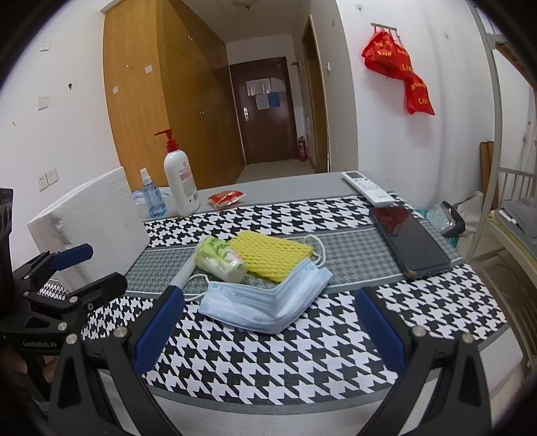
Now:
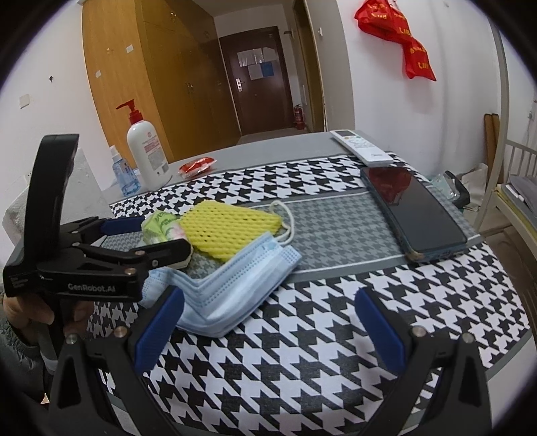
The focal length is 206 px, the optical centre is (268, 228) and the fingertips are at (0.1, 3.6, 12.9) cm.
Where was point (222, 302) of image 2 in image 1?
[285, 305]
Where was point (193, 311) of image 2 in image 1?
[260, 312]
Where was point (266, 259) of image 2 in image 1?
[309, 276]
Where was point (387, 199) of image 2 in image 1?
[388, 231]
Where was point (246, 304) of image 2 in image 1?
[299, 307]
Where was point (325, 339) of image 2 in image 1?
[353, 329]
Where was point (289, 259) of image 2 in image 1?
[325, 277]
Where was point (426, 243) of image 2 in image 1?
[418, 264]
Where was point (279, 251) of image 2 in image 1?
[317, 271]
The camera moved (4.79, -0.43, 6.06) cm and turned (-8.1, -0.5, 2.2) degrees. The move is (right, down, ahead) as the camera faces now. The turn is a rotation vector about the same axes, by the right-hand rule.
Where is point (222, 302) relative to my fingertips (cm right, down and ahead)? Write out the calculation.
Same point in image 1: (285, 305)
Lens distortion: small
With the camera's turn undone = (285, 305) rotated by (8.1, 0.5, -2.2) degrees = (288, 273)
Shift in x = 288 − 222 = 66 px
Pixels from centre = 288 − 268 = 20 px
Depth = (focal length × move right − pixels from centre × move ahead) ÷ shift = (206 × 4.79 − 20 × 6.06) ÷ 66 = (986.74 − 121.2) ÷ 66 = 865.54 ÷ 66 = 13.1 cm
Right of the camera ≈ -3.2 cm
Down from the camera ≈ 5.0 cm
Offset = (right, down, depth) − fingertips = (-3.2, 5.0, 13.1) − (0.1, 3.6, 12.9) = (-3.3, 1.4, 0.2) cm
Between the fingers? maybe
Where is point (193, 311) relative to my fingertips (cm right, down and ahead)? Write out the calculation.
Same point in image 1: (260, 312)
Lens distortion: too large to triangulate
Estimated depth ≈ 12.3 cm
Right of the camera ≈ -5.0 cm
Down from the camera ≈ 5.5 cm
Offset = (right, down, depth) − fingertips = (-5.0, 5.5, 12.3) − (0.1, 3.6, 12.9) = (-5.1, 1.9, -0.6) cm
Between the fingers? no
